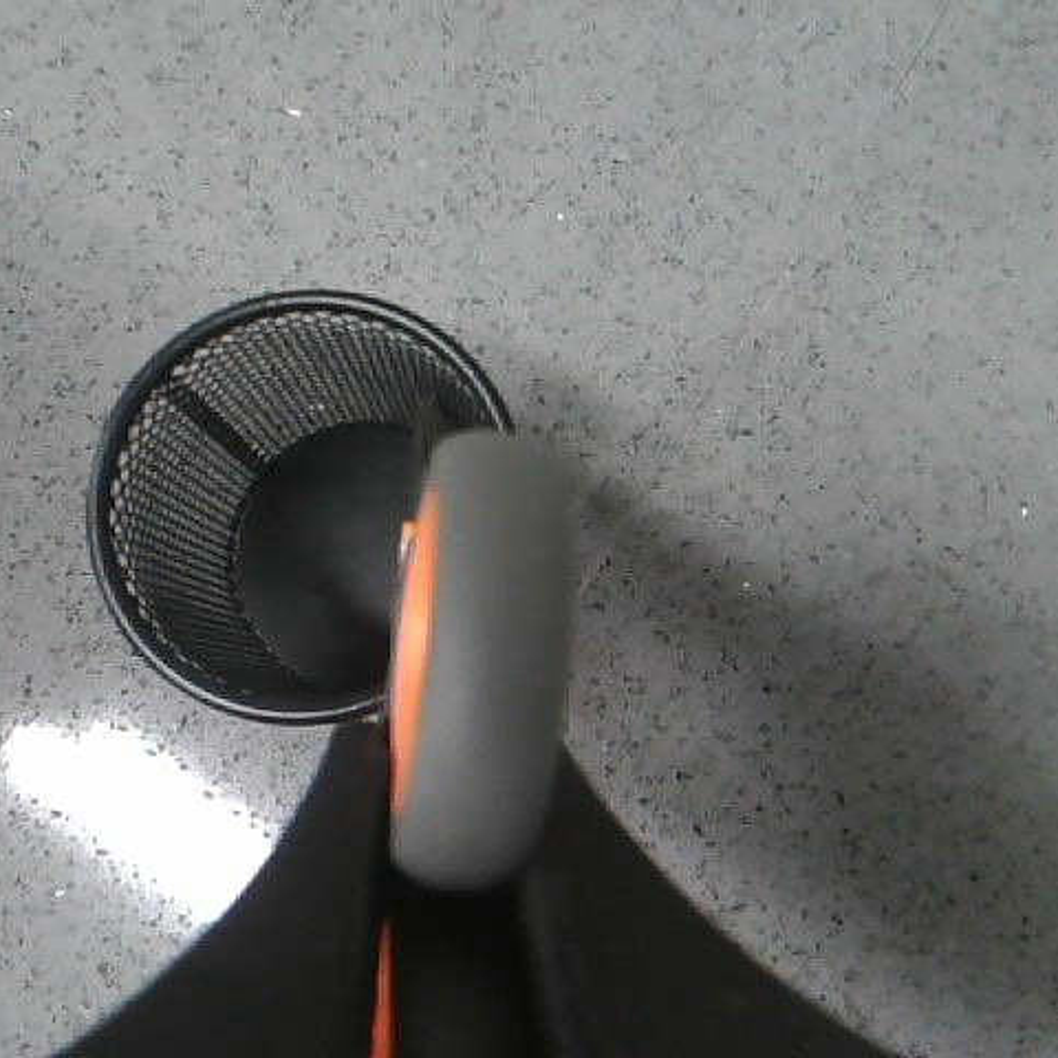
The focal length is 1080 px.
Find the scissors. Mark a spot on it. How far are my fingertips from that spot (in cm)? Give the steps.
Where the fingertips would meet: pixel (453, 799), depth ≈ 11.7 cm
Scissors: pixel (472, 664), depth ≈ 7.4 cm
Ahead = object depth − fingertip depth = 7.4 − 11.7 = -4.3 cm
Right of the fingertips ≈ 0.1 cm
Down from the fingertips ≈ -2.1 cm
Total distance = √(ahead² + right² + down²) = √((-4.3)² + 0.1² + (-2.1)²) = 4.8 cm
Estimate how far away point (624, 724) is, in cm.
29.5
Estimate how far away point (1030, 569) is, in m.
0.297
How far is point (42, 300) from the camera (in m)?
0.329
